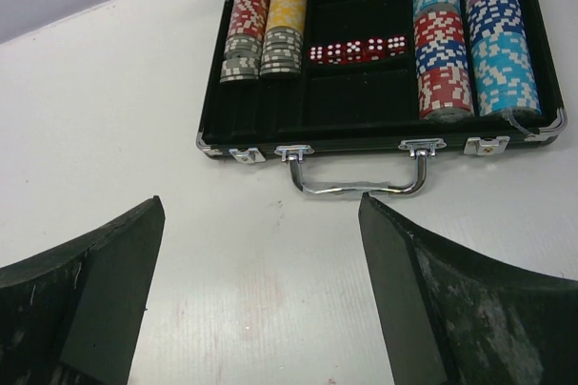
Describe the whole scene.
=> An open black case with metal corners, latches and a handle sits on a pale, slightly marked surface. Inside are stacks of red, yellow, grey and blue poker chips and a row of red dice. Two dark gripper jaws reach in from the bottom of the view, with nothing between them.
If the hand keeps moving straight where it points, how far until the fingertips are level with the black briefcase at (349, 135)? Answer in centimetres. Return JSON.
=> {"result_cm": 13.1}
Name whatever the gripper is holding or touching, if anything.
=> Nothing; the jaws are open and empty.
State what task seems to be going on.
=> Possibly reaching for the poker chip case
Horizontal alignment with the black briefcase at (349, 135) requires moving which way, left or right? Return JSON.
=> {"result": "right"}
